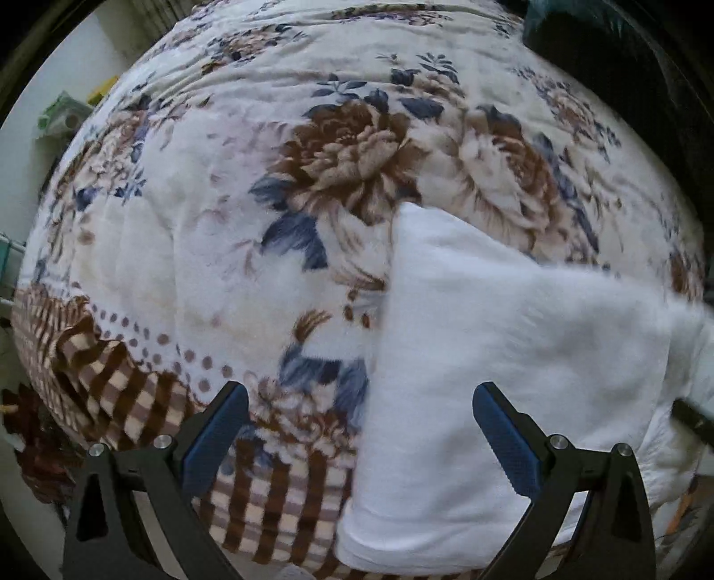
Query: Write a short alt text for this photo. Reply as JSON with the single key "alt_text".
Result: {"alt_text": "Gripper jaws over a bed with a flower-patterned cover and a folded white cloth"}
Query: What's the z-distance of pixel (x=362, y=308) from the camera?
Result: 20 cm
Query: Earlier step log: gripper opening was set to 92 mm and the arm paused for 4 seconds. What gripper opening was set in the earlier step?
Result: 92 mm
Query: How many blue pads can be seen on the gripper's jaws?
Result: Two pads
Query: Kindly provide the distance between the floral blanket seen at (x=268, y=179) and pixel (x=154, y=341).
Result: 18 cm
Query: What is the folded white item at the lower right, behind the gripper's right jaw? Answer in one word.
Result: Cloth
